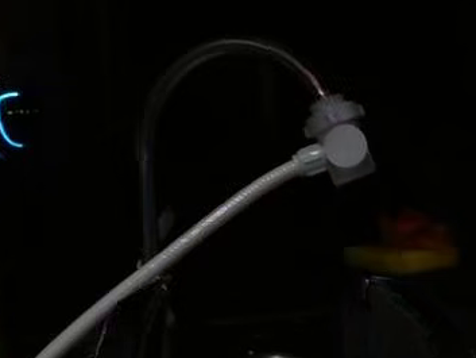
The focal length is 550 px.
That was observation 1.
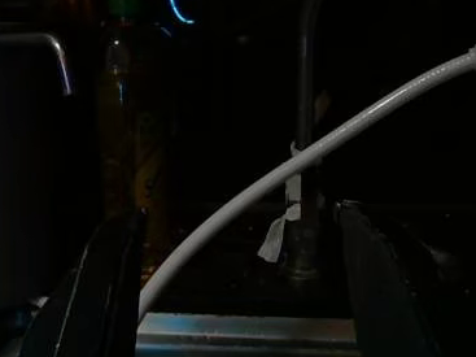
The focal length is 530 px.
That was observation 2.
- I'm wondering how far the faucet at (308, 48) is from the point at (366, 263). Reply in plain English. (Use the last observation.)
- The distance separating the point at (366, 263) and the faucet at (308, 48) is roughly 0.366 m.
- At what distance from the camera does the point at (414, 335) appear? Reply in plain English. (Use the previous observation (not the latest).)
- From the lens, the point at (414, 335) is about 0.084 m away.
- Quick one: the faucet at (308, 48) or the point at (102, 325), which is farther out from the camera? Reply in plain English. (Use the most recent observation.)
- Of the two, the point at (102, 325) and the faucet at (308, 48), the farther is the faucet at (308, 48).
